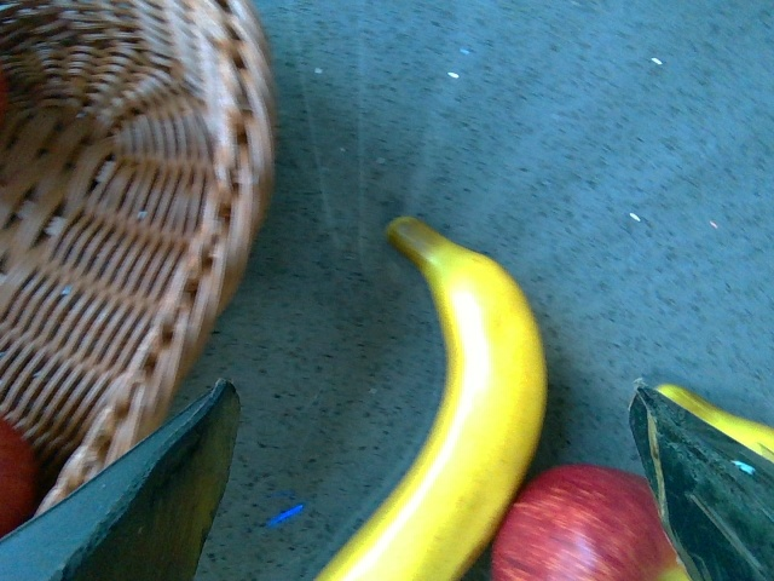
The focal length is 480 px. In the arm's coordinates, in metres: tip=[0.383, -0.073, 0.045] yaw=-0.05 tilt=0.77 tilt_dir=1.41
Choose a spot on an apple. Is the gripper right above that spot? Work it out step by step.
Apple: at (582, 521)
Spot straight below the gripper: (370, 406)
Gap right in the image ≈ 0.063 m
Gap up in the image ≈ -0.035 m
Image right, in the arm's axes = (cos(yaw), sin(yaw)) = (cos(-0.05), sin(-0.05)) = (0.999, -0.050)
Image up, in the arm's axes = (-sin(yaw), cos(yaw)) = (0.050, 0.999)
Move = gap right * image right + gap up * image up = 0.063 * (0.999, -0.050) + (-0.035) * (0.050, 0.999) = (0.061, -0.038) m
New position = tip + move = (0.383, -0.073) + (0.061, -0.038) = (0.444, -0.111) m
Length of the move = sqrt(0.061^2 + (-0.038)^2) = 0.072 m
Lined up (within 0.02 m)? 0.072 >= 0.02, so no
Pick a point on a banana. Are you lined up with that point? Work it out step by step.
Banana: at (442, 513)
Spot straight below the gripper: (370, 406)
Gap right in the image ≈ 0.024 m
Gap up in the image ≈ -0.038 m
Image right, in the arm's axes = (cos(yaw), sin(yaw)) = (cos(-0.05), sin(-0.05)) = (0.999, -0.050)
Image up, in the arm's axes = (-sin(yaw), cos(yaw)) = (0.050, 0.999)
Move = gap right * image right + gap up * image up = 0.024 * (0.999, -0.050) + (-0.038) * (0.050, 0.999) = (0.022, -0.039) m
New position = tip + move = (0.383, -0.073) + (0.022, -0.039) = (0.405, -0.112) m
Length of the move = sqrt(0.022^2 + (-0.039)^2) = 0.045 m
Lined up (within 0.02 m)? 0.045 >= 0.02, so no
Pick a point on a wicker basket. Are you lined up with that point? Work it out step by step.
Wicker basket: at (138, 136)
Spot straight below the gripper: (370, 406)
Gap right in the image ≈ -0.113 m
Gap up in the image ≈ 0.119 m
Image right, in the arm's axes = (cos(yaw), sin(yaw)) = (cos(-0.05), sin(-0.05)) = (0.999, -0.050)
Image up, in the arm's axes = (-sin(yaw), cos(yaw)) = (0.050, 0.999)
Move = gap right * image right + gap up * image up = -0.113 * (0.999, -0.050) + 0.119 * (0.050, 0.999) = (-0.107, 0.125) m
New position = tip + move = (0.383, -0.073) + (-0.107, 0.125) = (0.276, 0.052) m
Length of the move = sqrt((-0.107)^2 + 0.125^2) = 0.165 m
Lined up (within 0.02 m)? 0.165 >= 0.02, so no
